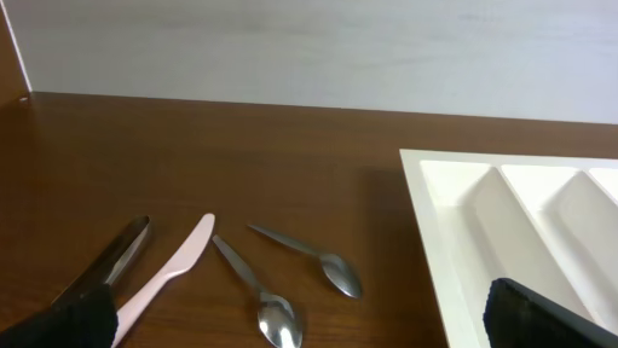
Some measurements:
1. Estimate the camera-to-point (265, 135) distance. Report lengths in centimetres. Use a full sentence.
The z-distance from the camera to point (265, 135) is 53.5 cm.
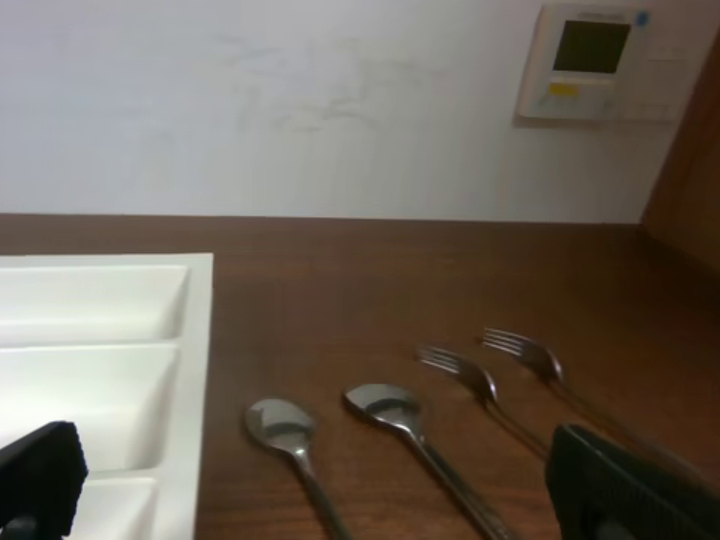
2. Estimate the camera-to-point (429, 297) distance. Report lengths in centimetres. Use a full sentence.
The z-distance from the camera to point (429, 297) is 48.3 cm.
